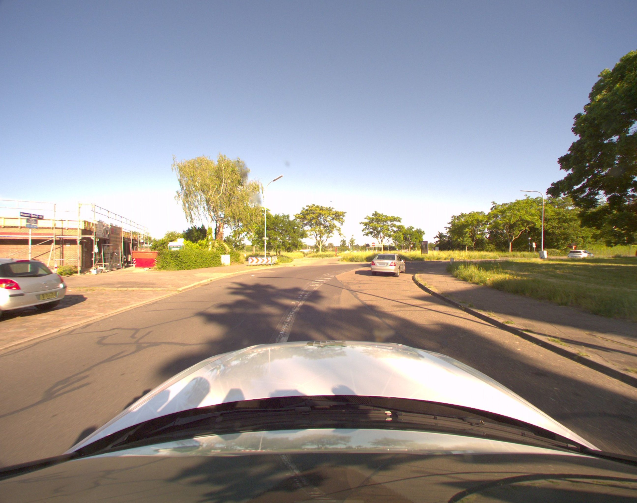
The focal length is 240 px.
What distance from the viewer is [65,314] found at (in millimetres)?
6298

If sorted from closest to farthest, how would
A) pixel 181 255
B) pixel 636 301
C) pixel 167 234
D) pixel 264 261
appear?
pixel 636 301 → pixel 181 255 → pixel 264 261 → pixel 167 234

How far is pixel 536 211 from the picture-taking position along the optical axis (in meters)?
45.3

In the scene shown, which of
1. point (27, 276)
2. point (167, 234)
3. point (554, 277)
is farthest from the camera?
point (167, 234)

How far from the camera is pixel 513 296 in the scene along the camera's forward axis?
7.41 m

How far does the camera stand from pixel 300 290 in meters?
9.34

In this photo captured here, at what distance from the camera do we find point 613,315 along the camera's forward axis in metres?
5.04

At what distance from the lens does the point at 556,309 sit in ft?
19.1

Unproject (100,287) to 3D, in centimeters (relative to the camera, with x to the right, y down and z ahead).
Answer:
(-948, 156, 1017)

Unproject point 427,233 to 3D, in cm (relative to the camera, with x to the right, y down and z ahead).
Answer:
(2930, -468, 6697)

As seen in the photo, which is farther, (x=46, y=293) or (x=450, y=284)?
(x=450, y=284)

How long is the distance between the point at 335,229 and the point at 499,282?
152 ft

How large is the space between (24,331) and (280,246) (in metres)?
25.4

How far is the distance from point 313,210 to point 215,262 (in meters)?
32.8

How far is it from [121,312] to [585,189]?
89.5 ft

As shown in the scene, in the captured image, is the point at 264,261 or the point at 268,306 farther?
the point at 264,261

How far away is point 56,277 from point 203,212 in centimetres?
2291

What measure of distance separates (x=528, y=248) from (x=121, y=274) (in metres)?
69.4

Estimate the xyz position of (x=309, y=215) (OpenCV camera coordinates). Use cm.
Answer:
(-296, -757, 5218)

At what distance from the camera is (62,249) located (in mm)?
15562

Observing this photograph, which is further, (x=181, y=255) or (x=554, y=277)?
(x=181, y=255)

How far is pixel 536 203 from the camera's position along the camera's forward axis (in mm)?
45414

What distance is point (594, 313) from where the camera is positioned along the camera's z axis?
5.29 meters
